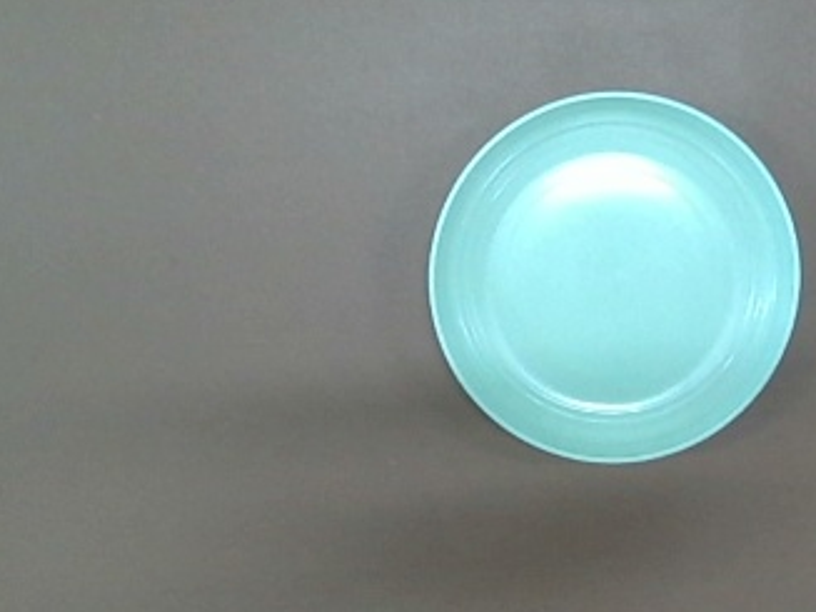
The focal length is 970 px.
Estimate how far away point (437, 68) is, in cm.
51.8
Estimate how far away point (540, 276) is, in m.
0.529
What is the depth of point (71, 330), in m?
0.535
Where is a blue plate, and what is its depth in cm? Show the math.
Location: (612, 268)
Opposite edges: (430, 277), (799, 277)
Size in pixels = 799 - 430 = 369 px
Physical size ≈ 19.6 cm
Depth = focal length * physical size / size in pixels = 970 * 19.6 / 369 = 51.5 cm
